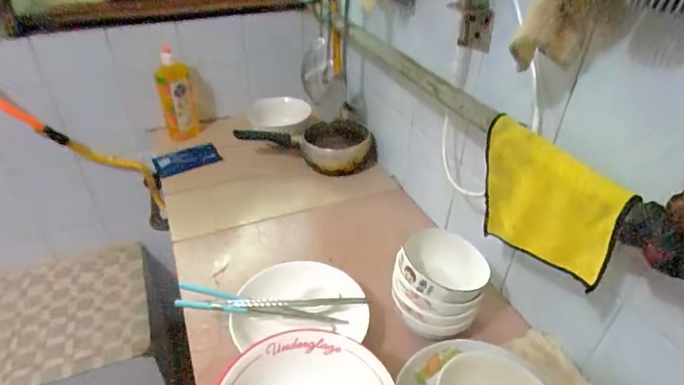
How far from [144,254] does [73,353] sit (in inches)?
12.24

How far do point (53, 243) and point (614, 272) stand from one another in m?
1.274

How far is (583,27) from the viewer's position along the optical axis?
0.418 meters

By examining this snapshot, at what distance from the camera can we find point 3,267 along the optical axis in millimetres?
1131

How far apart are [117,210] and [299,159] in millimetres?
511

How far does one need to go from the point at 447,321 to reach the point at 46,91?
0.968 meters

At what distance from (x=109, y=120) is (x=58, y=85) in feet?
0.409

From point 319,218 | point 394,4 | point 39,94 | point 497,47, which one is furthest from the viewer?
point 39,94

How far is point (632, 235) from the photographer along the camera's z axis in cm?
36.9

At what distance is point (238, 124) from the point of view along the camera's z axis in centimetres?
104.1

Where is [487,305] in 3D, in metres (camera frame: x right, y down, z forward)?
(0.215, 0.169, 0.655)

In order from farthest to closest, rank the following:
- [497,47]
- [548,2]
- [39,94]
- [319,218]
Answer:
1. [39,94]
2. [319,218]
3. [497,47]
4. [548,2]

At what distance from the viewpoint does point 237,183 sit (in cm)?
94.8

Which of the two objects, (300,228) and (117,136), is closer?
(300,228)

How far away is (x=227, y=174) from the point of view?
975mm

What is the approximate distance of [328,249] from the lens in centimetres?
80.9

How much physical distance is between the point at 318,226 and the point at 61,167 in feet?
2.006

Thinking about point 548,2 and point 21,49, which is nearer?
point 548,2

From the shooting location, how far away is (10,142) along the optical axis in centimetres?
88.9

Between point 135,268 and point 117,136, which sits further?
point 135,268

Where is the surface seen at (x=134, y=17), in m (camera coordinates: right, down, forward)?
(-0.486, -0.408, 0.994)

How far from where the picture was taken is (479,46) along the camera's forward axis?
606 millimetres

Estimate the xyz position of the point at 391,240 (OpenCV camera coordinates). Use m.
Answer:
(0.090, 0.090, 0.809)
